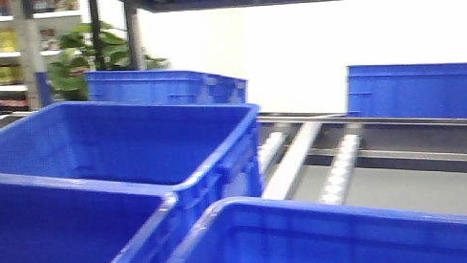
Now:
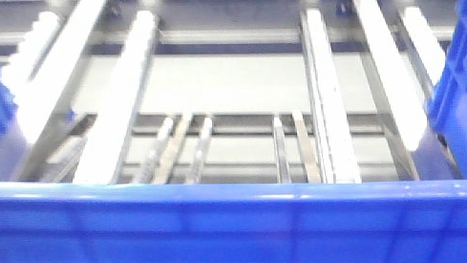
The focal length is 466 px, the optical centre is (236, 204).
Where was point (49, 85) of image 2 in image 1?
[283, 176]
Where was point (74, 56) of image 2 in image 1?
[297, 163]
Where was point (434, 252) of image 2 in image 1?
out of view
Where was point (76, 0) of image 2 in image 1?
[298, 123]
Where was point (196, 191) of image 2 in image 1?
[440, 215]
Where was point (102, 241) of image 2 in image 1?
[364, 248]
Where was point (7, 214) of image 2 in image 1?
[309, 221]
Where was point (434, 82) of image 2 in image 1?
out of view
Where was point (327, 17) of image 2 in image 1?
out of view
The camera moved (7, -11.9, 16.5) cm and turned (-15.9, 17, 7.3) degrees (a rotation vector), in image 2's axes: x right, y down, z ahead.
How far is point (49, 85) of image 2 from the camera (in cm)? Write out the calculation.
Match in image 1: (283, 176)
Lens distortion: small
With the camera's turn undone = (283, 176) rotated by (15.9, -17, -7.3) degrees = (128, 41)
Shift in x = 128 - 49 = 79 px
Pixels from centre = 128 - 236 = -108 px
Depth = (focal length * move right - pixels from centre * move ahead) / shift = (466 * 7 - (-108) * 16.5) / 79 = (3262 - (-1782)) / 79 = 5044 / 79 = 63.8 cm
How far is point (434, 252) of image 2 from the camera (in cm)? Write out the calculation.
Match in image 1: out of view, so can't triangulate
Estimated depth ≈ 30.3 cm
